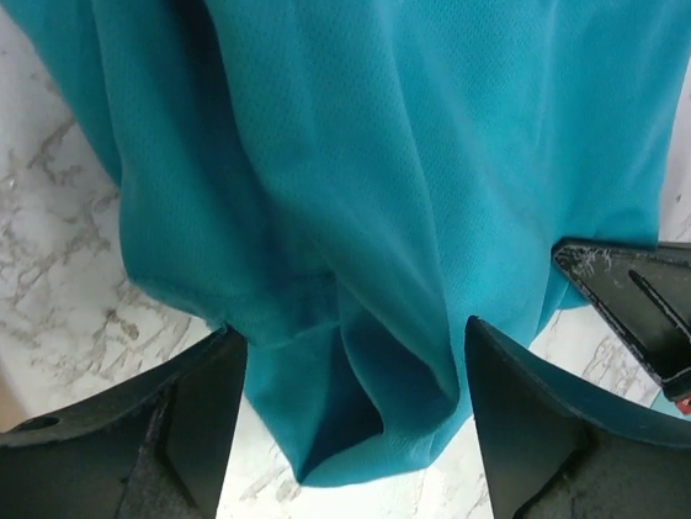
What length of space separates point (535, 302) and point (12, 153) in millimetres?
197

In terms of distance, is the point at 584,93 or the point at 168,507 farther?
the point at 584,93

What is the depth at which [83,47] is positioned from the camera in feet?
0.42

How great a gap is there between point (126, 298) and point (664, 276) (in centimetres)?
22.7

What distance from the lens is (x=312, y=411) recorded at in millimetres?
179

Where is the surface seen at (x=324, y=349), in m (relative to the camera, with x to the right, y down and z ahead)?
(-0.007, 0.032, 0.171)

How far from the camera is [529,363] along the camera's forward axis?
10.3 cm

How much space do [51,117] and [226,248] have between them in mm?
60

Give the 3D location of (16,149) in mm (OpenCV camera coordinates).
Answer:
(-89, -30, 133)

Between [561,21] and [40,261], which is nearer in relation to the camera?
[40,261]

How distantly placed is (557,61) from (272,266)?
0.13m

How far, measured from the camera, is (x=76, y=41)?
0.13 metres

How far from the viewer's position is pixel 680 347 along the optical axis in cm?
22.0

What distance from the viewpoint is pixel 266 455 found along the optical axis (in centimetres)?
20.6

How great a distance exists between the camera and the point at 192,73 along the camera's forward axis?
0.12 m

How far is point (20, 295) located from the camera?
0.471 ft

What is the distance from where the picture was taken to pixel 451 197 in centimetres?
15.7

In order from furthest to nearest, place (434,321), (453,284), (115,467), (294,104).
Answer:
(453,284)
(434,321)
(294,104)
(115,467)

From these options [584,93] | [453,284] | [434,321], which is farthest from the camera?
[584,93]

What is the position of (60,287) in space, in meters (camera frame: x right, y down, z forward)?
(-0.087, 0.009, 0.148)

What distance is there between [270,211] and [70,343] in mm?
79

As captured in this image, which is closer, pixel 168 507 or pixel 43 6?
pixel 168 507

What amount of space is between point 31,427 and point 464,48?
146mm
